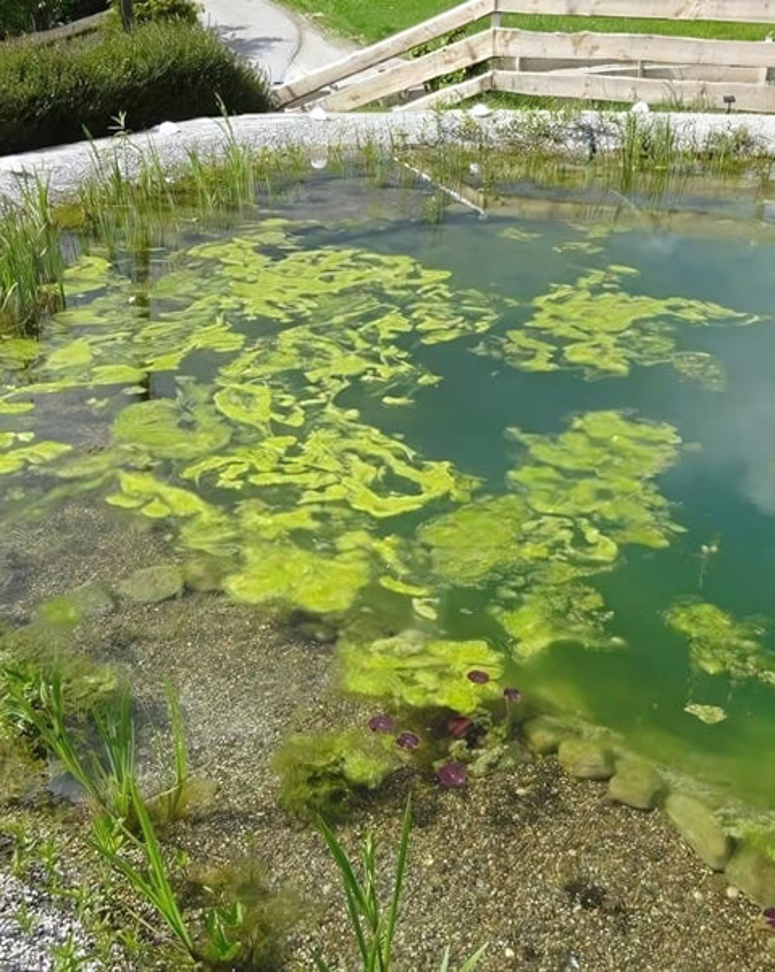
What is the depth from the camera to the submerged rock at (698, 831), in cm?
240.0
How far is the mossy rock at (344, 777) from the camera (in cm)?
256.1
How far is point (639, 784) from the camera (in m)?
2.525
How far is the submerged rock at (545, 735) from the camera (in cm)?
269.7
